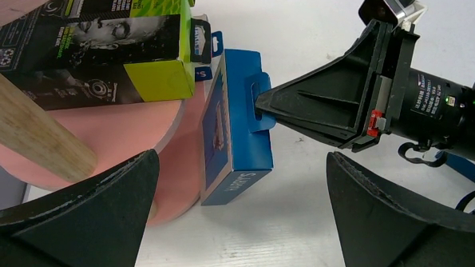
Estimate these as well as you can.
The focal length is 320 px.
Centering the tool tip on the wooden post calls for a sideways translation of 5 inches left.
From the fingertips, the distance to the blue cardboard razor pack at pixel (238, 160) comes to 4 inches.
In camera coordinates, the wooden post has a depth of 7 inches.
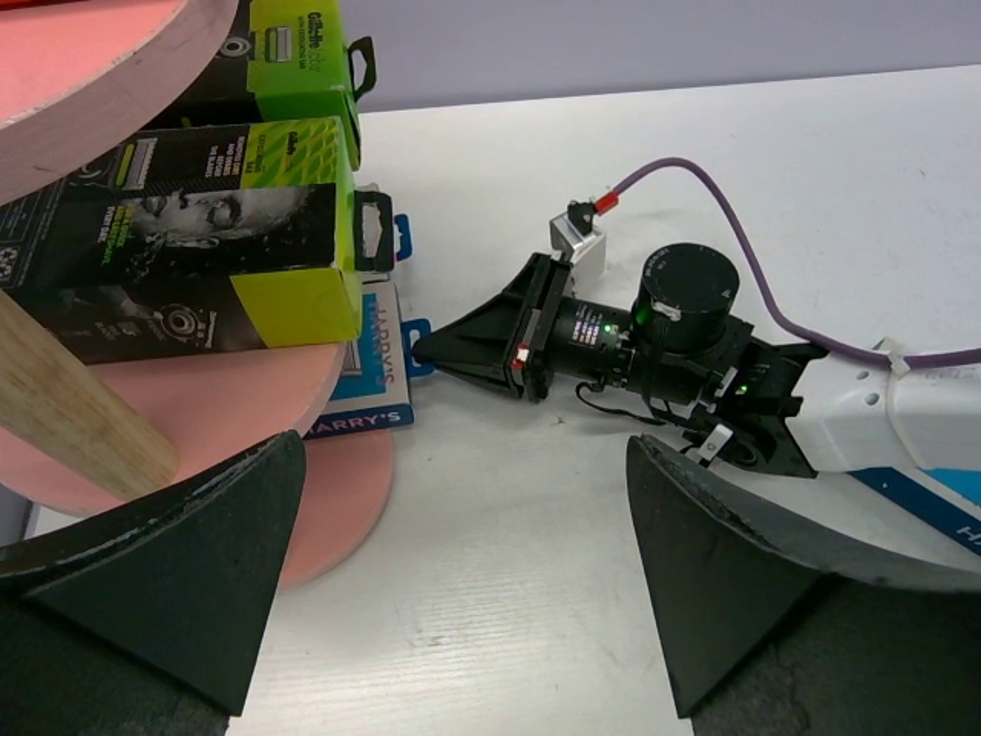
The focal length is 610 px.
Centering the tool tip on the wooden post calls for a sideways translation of 5 inches left.
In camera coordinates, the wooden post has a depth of 7 inches.
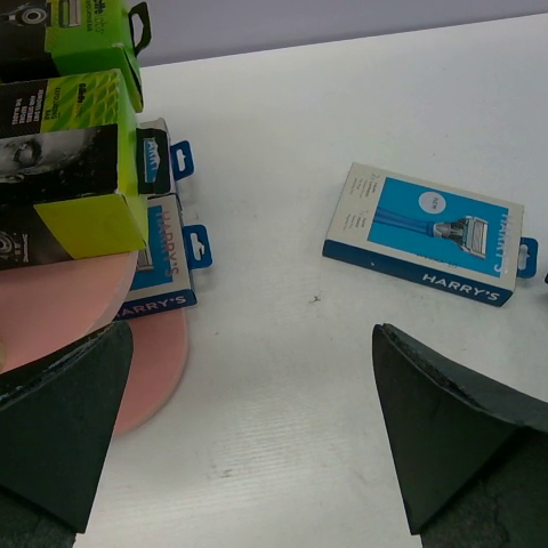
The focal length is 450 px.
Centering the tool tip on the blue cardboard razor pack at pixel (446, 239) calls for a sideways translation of 7 inches right.
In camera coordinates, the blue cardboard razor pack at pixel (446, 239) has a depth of 18 inches.
